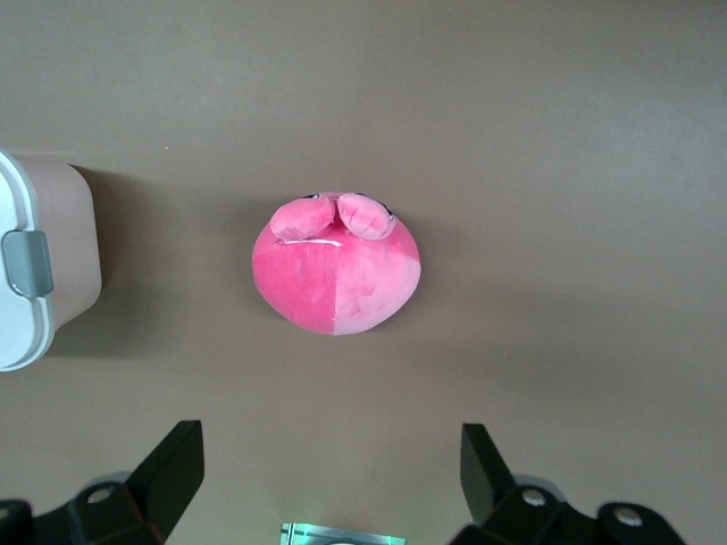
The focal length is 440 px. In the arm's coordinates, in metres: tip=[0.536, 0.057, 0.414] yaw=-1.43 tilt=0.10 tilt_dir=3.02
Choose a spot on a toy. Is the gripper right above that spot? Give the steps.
Toy: at (336, 267)
Where the gripper would land: (360, 273)
Gap right in the image ~ -0.022 m
Gap up in the image ~ 0.008 m
Image right, in the arm's axes = (cos(yaw), sin(yaw)) = (cos(-1.43), sin(-1.43)) = (0.140, -0.990)
Image up, in the arm's axes = (-sin(yaw), cos(yaw)) = (0.990, 0.140)
Move = gap right * image right + gap up * image up = -0.022 * (0.140, -0.990) + 0.008 * (0.990, 0.140) = (0.005, 0.023) m
New position = tip + move = (0.536, 0.057) + (0.005, 0.023) = (0.541, 0.080) m
Distance to move = sqrt(0.005**2 + 0.023**2) = 0.024 m
Lined up (within 0.02 m)? 0.024 >= 0.02, so no
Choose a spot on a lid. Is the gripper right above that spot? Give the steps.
Lid: at (26, 277)
Where the gripper would land: (360, 273)
Gap right in the image ~ -0.318 m
Gap up in the image ~ 0.006 m
Image right, in the arm's axes = (cos(yaw), sin(yaw)) = (cos(-1.43), sin(-1.43)) = (0.140, -0.990)
Image up, in the arm's axes = (-sin(yaw), cos(yaw)) = (0.990, 0.140)
Move = gap right * image right + gap up * image up = -0.318 * (0.140, -0.990) + 0.006 * (0.990, 0.140) = (-0.039, 0.316) m
New position = tip + move = (0.536, 0.057) + (-0.039, 0.316) = (0.497, 0.373) m
Distance to move = sqrt((-0.039)**2 + 0.316**2) = 0.318 m
Lined up (within 0.02 m)? 0.318 >= 0.02, so no
